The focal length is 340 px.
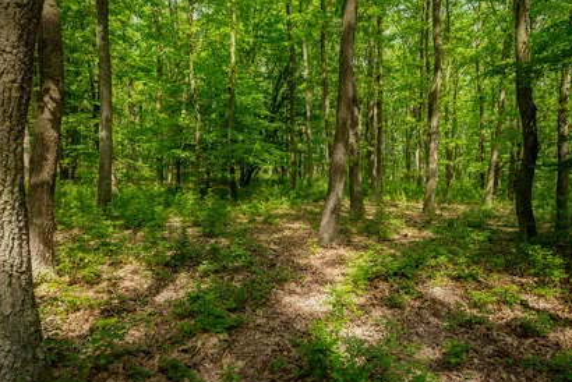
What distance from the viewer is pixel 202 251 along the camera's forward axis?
26.0ft

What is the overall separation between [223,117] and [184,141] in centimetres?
207

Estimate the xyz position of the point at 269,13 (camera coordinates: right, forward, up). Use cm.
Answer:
(-69, 1660, 873)

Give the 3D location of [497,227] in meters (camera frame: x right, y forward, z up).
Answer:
(6.98, 10.42, -1.21)

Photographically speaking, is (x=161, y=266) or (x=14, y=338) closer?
(x=14, y=338)

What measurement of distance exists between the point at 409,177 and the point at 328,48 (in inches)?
594

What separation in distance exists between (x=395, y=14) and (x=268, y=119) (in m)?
8.39

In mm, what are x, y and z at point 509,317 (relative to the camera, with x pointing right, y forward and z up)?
(3633, 5115, -2039)

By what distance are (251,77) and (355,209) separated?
8.88 meters

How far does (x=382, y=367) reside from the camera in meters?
3.99

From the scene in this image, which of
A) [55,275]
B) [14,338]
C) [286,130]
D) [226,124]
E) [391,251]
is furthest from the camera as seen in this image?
[286,130]

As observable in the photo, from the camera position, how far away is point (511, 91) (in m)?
16.1

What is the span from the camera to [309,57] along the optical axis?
19294mm

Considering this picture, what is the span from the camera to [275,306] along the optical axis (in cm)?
567

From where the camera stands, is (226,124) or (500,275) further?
(226,124)

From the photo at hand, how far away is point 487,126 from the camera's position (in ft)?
59.5

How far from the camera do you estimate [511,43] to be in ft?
37.6

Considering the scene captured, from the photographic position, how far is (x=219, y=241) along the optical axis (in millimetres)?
8735

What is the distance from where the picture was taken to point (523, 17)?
7880 millimetres

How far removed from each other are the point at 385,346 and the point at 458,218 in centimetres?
892

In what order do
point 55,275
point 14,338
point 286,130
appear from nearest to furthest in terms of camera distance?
point 14,338, point 55,275, point 286,130

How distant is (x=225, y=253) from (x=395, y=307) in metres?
3.87

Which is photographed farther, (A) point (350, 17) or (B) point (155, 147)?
(B) point (155, 147)
